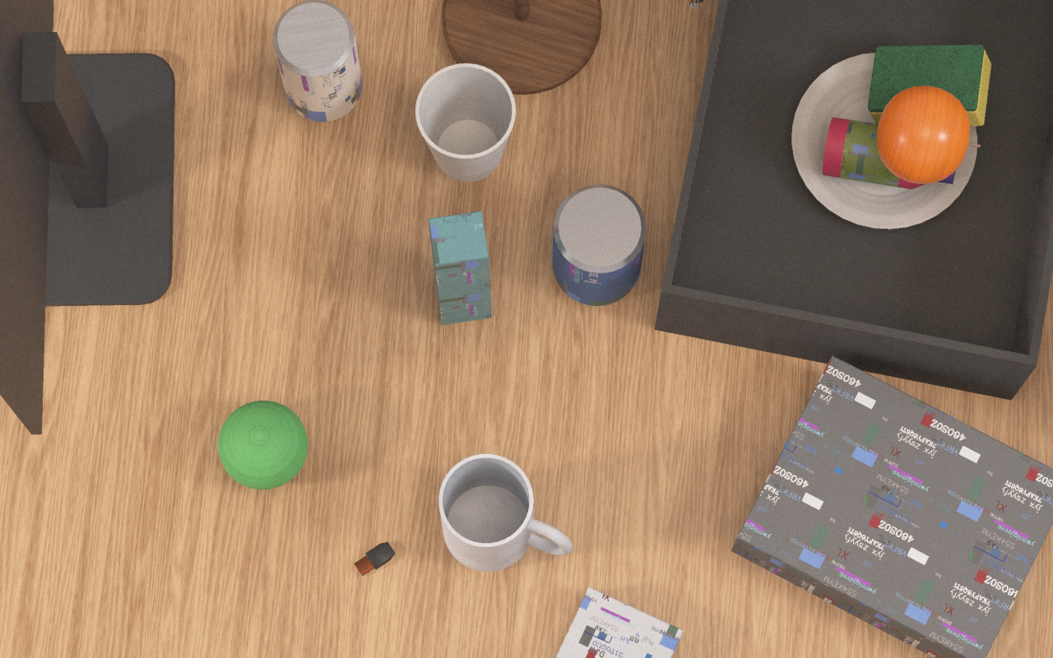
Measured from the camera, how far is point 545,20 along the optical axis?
7.877 ft

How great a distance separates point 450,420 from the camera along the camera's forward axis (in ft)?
7.64

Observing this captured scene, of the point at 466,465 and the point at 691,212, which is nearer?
the point at 466,465

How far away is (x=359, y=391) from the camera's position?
2334mm

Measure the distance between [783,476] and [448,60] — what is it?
0.47 metres

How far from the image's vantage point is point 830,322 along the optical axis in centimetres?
222.5

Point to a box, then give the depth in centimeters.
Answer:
[461, 267], 218.8 centimeters

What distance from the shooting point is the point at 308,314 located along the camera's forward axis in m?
2.35

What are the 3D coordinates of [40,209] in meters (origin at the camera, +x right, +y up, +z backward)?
(-0.376, 0.093, -2.190)

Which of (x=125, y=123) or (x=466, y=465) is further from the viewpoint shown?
(x=125, y=123)

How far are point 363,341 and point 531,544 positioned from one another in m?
0.23

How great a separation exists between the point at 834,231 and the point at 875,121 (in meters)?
0.10

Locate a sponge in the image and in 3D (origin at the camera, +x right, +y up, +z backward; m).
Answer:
(934, 71), at (0.336, 0.213, -2.329)

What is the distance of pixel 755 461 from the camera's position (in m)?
2.32

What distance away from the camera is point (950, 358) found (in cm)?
224.6

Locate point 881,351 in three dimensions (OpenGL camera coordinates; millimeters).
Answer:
(285, -18, -2269)

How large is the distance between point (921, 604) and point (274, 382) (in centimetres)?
55.8

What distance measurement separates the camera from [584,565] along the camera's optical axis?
7.537ft

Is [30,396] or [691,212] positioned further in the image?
[691,212]
